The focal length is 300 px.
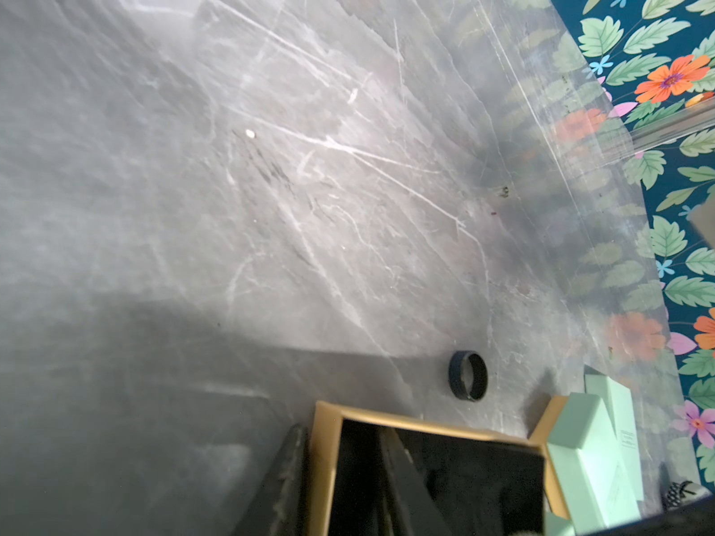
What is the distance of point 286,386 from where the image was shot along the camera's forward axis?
8.7 cm

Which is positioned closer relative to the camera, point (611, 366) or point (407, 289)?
point (407, 289)

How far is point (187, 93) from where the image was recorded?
0.278 ft

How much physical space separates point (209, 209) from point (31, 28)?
0.052m

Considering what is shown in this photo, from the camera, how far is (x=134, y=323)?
2.73 inches

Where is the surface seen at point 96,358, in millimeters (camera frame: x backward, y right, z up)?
(-64, -58, -19)

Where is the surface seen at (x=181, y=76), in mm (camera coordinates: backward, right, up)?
(-85, -51, 52)

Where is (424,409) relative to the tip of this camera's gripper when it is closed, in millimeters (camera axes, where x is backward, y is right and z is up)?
(-24, 30, -1)

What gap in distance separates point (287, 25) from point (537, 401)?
21.0 cm

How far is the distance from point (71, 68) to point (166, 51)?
0.93 inches

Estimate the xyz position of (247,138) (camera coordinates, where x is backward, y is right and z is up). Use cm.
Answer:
(-9.4, -3.5, 3.8)

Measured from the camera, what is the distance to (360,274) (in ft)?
0.365

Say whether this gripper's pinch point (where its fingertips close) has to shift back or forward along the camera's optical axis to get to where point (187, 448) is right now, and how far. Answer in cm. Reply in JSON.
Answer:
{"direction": "back", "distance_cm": 2.4}

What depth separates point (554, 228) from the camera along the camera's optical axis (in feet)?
0.788

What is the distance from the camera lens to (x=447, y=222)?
149mm

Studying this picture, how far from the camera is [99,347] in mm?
65

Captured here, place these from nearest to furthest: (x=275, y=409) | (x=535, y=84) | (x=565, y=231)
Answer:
(x=275, y=409)
(x=565, y=231)
(x=535, y=84)

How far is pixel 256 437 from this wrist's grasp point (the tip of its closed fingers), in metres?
0.029

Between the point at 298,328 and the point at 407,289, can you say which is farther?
the point at 407,289

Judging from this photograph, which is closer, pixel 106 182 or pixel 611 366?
pixel 106 182

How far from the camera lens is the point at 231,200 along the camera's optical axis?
0.087 meters

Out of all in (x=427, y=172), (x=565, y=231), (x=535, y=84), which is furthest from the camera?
(x=535, y=84)

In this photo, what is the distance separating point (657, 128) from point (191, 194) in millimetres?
763

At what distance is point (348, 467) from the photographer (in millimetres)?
78

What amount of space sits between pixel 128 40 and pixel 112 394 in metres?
0.085

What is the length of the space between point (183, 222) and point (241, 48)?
0.196 feet

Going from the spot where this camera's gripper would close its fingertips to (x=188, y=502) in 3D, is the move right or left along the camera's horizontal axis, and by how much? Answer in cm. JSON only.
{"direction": "left", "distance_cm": 3.6}
